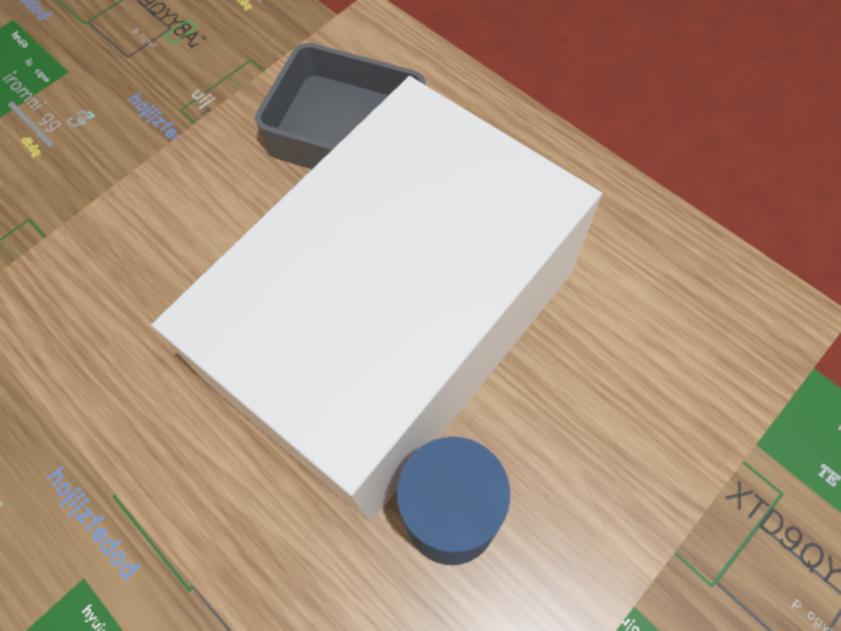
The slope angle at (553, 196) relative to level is 0°.
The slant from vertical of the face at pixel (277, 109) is 0°.
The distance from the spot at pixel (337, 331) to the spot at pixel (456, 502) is 0.106 m.
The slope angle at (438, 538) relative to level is 0°.
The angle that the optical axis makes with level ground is 66°.
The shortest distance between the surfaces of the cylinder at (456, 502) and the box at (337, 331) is 0.008 m.
